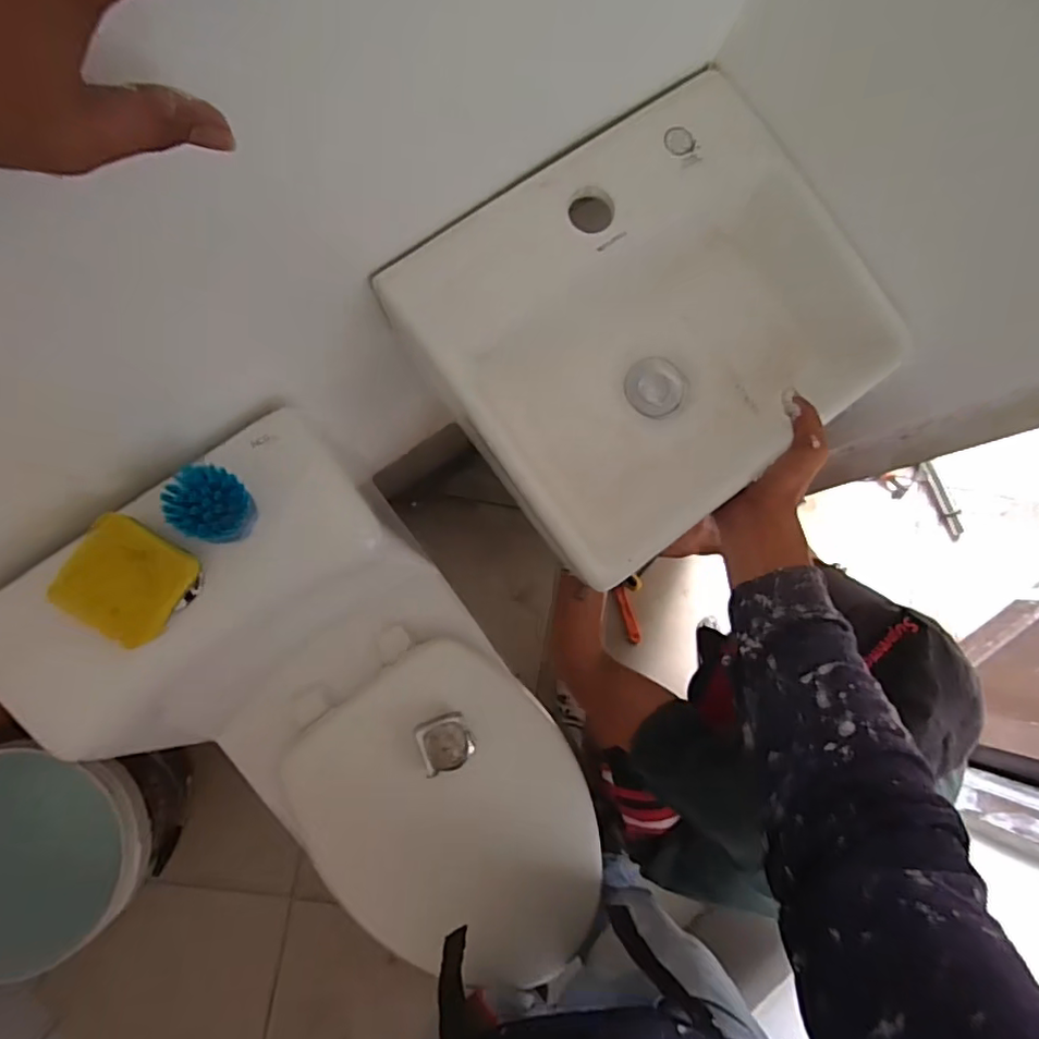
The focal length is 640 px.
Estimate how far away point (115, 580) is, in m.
0.469
